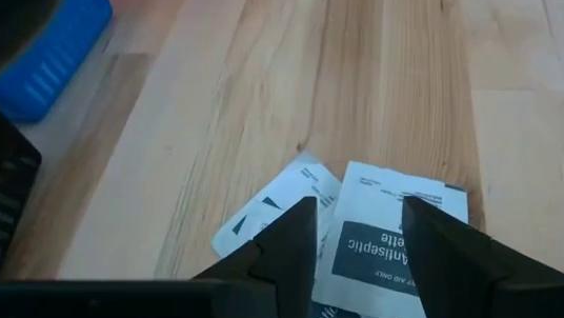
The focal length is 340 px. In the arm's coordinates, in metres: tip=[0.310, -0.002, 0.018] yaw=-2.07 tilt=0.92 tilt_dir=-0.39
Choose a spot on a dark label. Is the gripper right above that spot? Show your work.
Dark label: pixel (371, 257)
Where the gripper would land: (367, 240)
Gap right in the picture ~ 0.001 m
Gap up in the picture ~ -0.006 m
Picture right, in the arm's axes = (cos(yaw), sin(yaw)) = (cos(-2.07), sin(-2.07)) = (-0.479, -0.878)
Picture up, in the arm's axes = (-sin(yaw), cos(yaw)) = (0.878, -0.479)
Move = gap right * picture right + gap up * picture up = 0.001 * (-0.479, -0.878) + (-0.006) * (0.878, -0.479) = (-0.006, 0.002) m
New position = tip + move = (0.310, -0.002) + (-0.006, 0.002) = (0.304, 0.000) m
Distance to move = sqrt((-0.006)**2 + 0.002**2) = 0.006 m
Lined up (within 0.02 m)? 0.006 < 0.02, so yes
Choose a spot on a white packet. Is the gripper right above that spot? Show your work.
White packet: pixel (364, 284)
Where the gripper would land: (367, 240)
Gap right in the picture ~ -0.003 m
Gap up in the picture ~ -0.016 m
Picture right, in the arm's axes = (cos(yaw), sin(yaw)) = (cos(-2.07), sin(-2.07)) = (-0.479, -0.878)
Picture up, in the arm's axes = (-sin(yaw), cos(yaw)) = (0.878, -0.479)
Move = gap right * picture right + gap up * picture up = -0.003 * (-0.479, -0.878) + (-0.016) * (0.878, -0.479) = (-0.013, 0.010) m
New position = tip + move = (0.310, -0.002) + (-0.013, 0.010) = (0.297, 0.008) m
Distance to move = sqrt((-0.013)**2 + 0.010**2) = 0.016 m
Lined up (within 0.02 m)? 0.016 < 0.02, so yes
